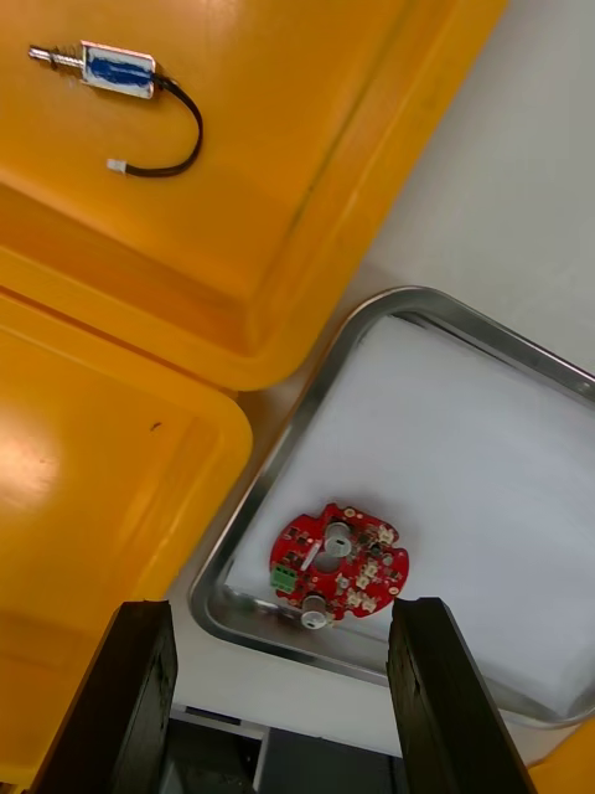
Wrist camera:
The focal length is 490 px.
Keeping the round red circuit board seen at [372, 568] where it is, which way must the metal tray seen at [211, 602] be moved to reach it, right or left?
right
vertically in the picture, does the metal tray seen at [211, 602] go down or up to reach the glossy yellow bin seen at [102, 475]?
up
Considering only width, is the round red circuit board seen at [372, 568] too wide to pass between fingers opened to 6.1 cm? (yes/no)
yes
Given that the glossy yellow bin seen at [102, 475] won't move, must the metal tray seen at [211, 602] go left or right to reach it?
left
